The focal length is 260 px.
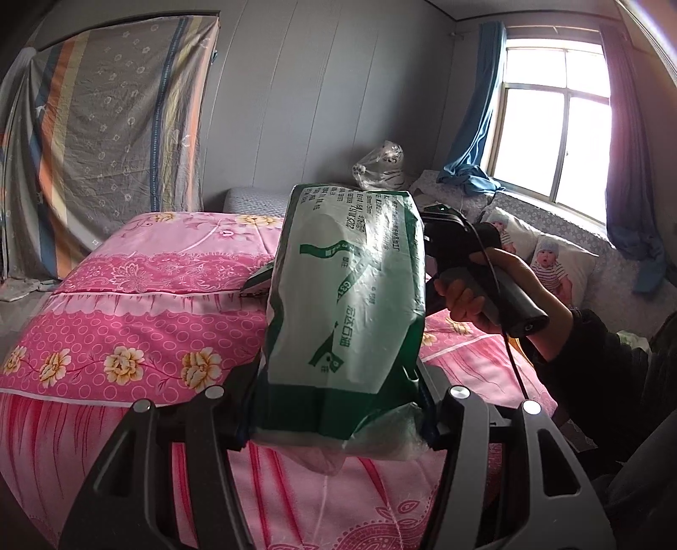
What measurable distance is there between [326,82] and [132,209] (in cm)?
171.6

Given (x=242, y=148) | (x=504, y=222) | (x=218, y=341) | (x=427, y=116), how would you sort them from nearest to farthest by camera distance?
(x=218, y=341)
(x=504, y=222)
(x=242, y=148)
(x=427, y=116)

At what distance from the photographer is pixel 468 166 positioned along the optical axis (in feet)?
5.843

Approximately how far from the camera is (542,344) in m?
0.190

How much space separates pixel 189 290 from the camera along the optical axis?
31.6 centimetres

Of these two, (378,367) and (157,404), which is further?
(157,404)

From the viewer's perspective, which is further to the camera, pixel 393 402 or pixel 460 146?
pixel 460 146

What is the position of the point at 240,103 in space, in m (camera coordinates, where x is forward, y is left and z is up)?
(1.522, 0.724, 1.270)

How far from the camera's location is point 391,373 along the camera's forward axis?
8.1cm

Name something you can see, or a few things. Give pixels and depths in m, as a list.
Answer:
- green-and-white bag [347, 296]: 0.084 m

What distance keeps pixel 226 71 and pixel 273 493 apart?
218.2 cm

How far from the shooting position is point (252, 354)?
0.240 metres

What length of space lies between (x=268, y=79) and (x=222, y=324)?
2017mm

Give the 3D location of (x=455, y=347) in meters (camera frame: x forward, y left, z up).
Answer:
(0.311, -0.155, -0.096)

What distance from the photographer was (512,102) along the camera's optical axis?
1637mm

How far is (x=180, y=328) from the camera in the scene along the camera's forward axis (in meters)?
0.243

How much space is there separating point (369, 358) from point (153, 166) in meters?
1.549

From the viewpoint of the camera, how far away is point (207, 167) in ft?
5.414
